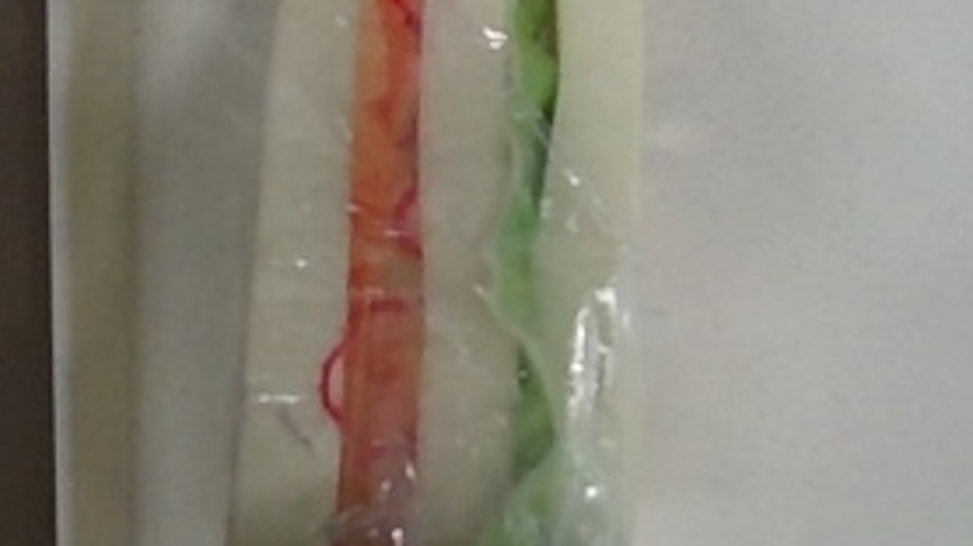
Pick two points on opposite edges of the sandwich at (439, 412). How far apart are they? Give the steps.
Physical span ≈ 4.4 cm
Edges: (242, 395), (625, 429)
Span in pixels = √((625 - 242)² + (429 - 395)²) = 385 px
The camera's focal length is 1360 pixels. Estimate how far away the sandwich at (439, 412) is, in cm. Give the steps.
Distance = focal length × physical span / span in pixels = 1360 × 4.4 / 385 = 15.5 cm
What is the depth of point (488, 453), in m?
0.15
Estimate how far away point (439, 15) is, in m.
0.17
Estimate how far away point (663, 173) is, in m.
0.23
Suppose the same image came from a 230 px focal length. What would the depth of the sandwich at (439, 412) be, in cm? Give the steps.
Distance = focal length × physical span / span in pixels = 230 × 4.4 / 385 = 2.6 cm
